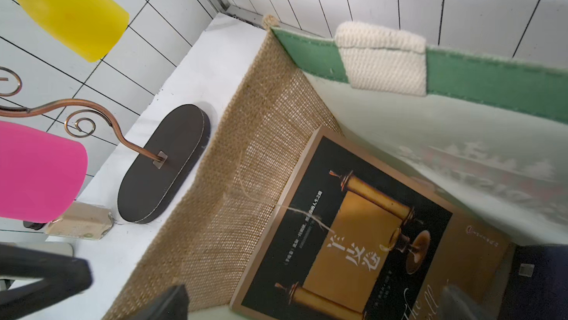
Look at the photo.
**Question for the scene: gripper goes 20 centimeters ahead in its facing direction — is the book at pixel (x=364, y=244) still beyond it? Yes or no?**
No.

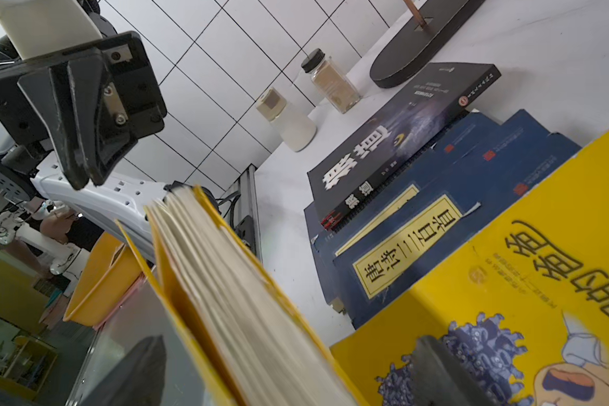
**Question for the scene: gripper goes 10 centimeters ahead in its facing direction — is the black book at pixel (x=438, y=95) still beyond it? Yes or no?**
Yes.

